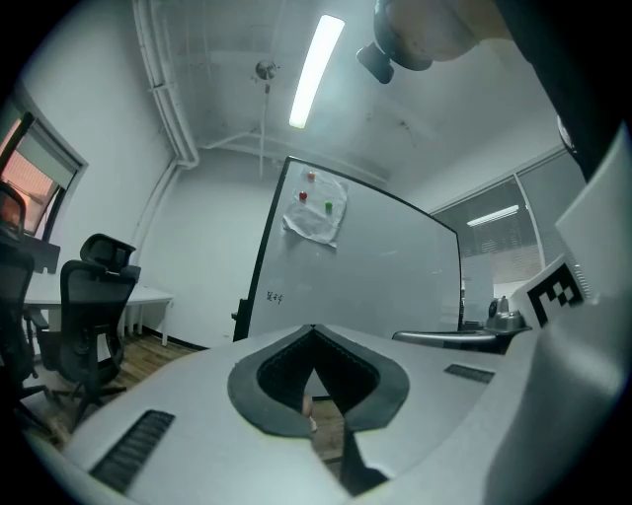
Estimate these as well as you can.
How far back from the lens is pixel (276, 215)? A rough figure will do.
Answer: 49 centimetres.
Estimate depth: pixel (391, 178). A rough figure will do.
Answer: 252 centimetres.
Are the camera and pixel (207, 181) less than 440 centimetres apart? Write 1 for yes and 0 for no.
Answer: 1
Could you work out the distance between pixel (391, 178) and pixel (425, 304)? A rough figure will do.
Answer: 274 centimetres.
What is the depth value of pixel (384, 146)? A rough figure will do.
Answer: 207 centimetres.
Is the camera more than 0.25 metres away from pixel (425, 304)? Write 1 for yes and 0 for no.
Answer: 1
